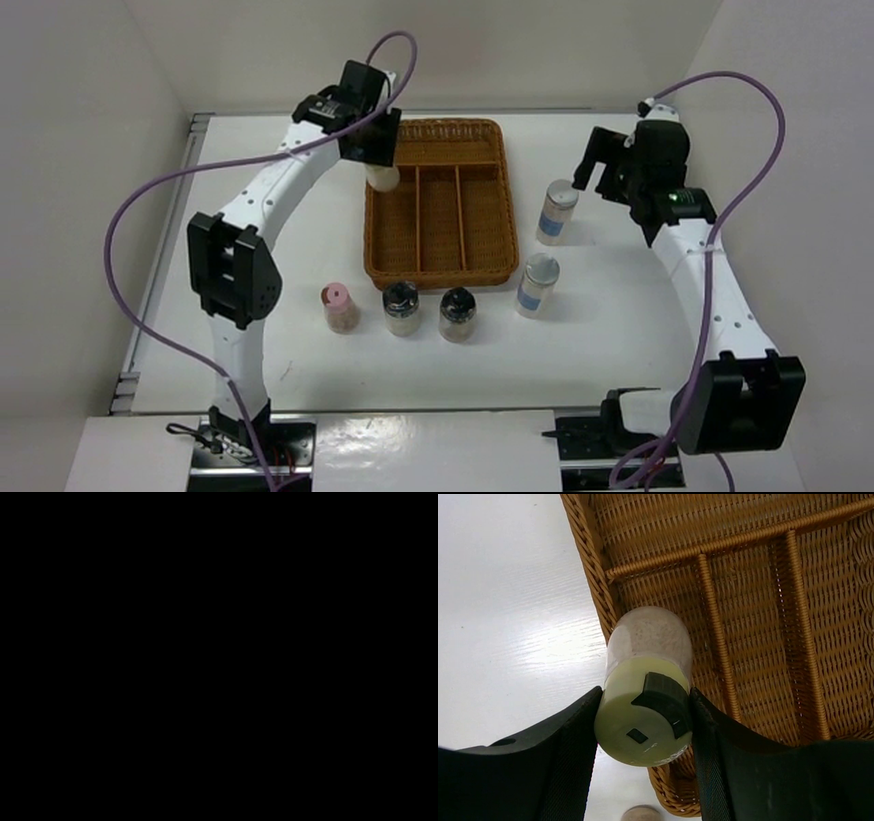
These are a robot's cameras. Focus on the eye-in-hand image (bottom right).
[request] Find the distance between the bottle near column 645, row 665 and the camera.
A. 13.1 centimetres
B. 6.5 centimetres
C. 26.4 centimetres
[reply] A
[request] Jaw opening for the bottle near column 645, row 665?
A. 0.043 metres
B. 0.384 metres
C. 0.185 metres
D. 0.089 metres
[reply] A
